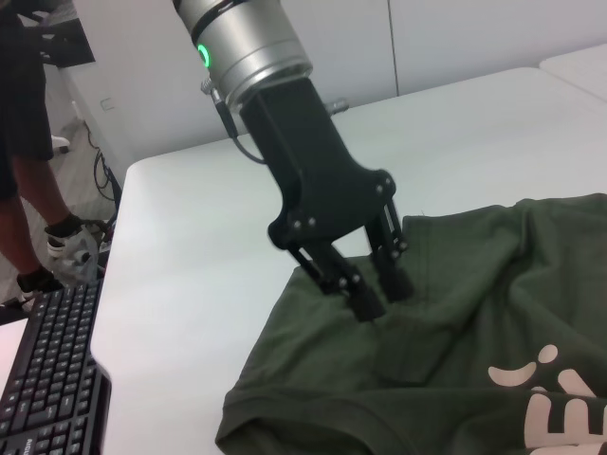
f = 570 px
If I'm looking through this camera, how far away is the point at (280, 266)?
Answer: 51.9 cm.
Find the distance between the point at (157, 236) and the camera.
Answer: 60.5 cm.
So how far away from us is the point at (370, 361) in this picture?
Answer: 40.7 cm.
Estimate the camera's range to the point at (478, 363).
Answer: 38.4 cm.
